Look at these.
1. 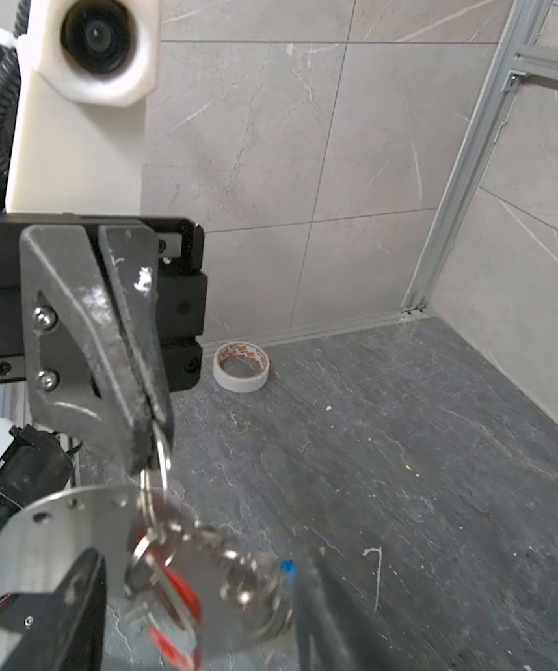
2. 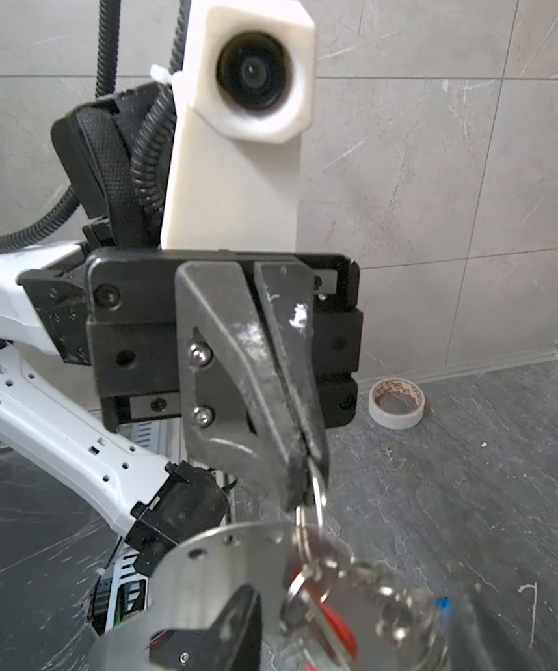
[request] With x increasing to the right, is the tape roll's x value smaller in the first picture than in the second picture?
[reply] yes
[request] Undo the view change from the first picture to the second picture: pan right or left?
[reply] right
